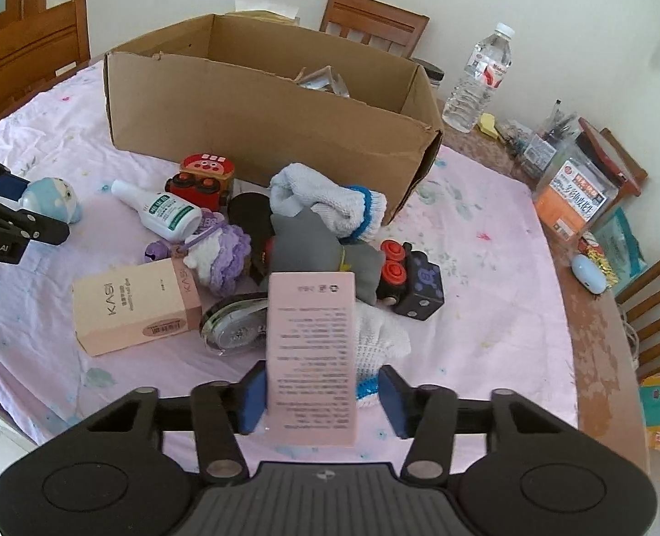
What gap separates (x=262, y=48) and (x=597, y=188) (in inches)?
18.34

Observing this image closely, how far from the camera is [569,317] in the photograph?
307mm

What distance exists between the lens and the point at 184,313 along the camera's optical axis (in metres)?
0.18

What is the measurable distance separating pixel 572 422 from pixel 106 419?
0.32m

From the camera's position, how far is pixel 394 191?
0.883 ft

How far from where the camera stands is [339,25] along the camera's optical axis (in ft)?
3.51

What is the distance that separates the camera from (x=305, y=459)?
163mm

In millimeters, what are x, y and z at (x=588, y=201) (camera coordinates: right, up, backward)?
(334, 93, -341)

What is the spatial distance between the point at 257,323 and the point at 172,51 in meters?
0.33

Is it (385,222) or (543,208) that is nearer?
(385,222)

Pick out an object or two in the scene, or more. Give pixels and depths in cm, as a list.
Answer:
- tall pink printed box (311, 344): 12.7 cm
- black cube toy (409, 284): 22.8 cm
- red toy train (203, 179): 24.0 cm
- purple crocheted toy (222, 256): 19.1 cm
- KASI carton (136, 307): 16.6 cm
- tape dispenser (231, 326): 16.6 cm

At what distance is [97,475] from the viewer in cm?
4.3

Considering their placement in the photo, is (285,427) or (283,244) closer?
(285,427)

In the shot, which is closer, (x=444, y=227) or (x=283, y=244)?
(x=283, y=244)

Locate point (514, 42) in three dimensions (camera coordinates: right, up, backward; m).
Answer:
(0.725, 0.909, -0.981)

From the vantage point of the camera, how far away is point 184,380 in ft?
0.56

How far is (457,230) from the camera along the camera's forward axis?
33.2cm

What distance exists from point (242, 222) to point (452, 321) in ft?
0.58
